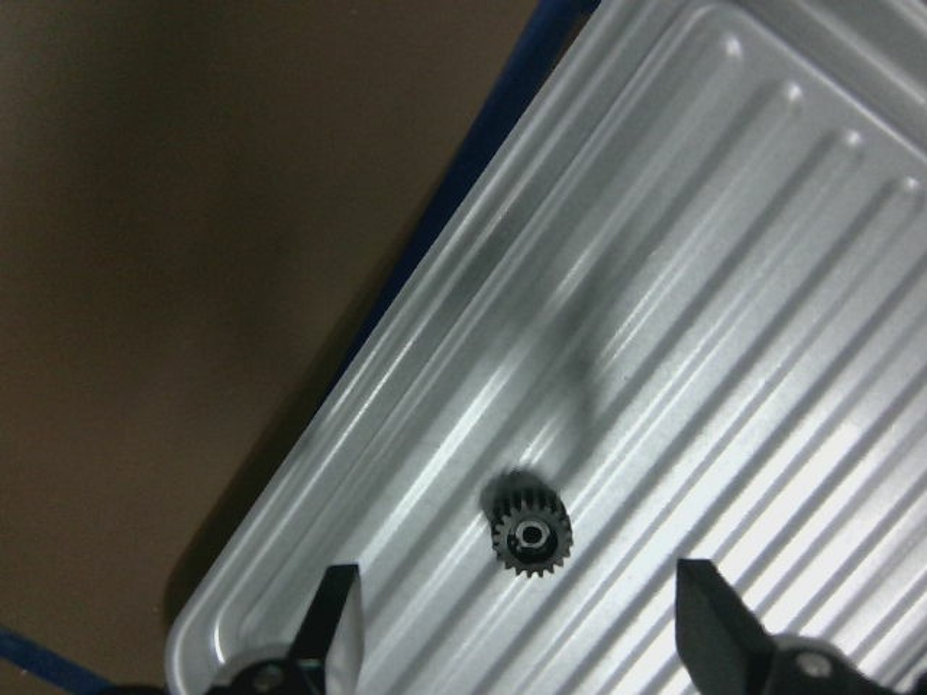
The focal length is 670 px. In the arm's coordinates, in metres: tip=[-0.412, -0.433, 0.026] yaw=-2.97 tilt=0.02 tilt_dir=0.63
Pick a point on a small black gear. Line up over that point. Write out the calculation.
Small black gear: at (532, 532)
Where the gripper would land: (512, 557)
Gap right in the picture ~ 0.005 m
Gap up in the picture ~ 0.005 m
Picture right, in the arm's axes = (cos(yaw), sin(yaw)) = (cos(-2.97), sin(-2.97)) = (-0.985, -0.171)
Picture up, in the arm's axes = (-sin(yaw), cos(yaw)) = (0.171, -0.985)
Move = gap right * picture right + gap up * picture up = 0.005 * (-0.985, -0.171) + 0.005 * (0.171, -0.985) = (-0.004, -0.006) m
New position = tip + move = (-0.412, -0.433) + (-0.004, -0.006) = (-0.416, -0.439) m
Length of the move = sqrt((-0.004)**2 + (-0.006)**2) = 0.007 m
Lined up already (within 0.02 m)? 0.007 < 0.02, so yes
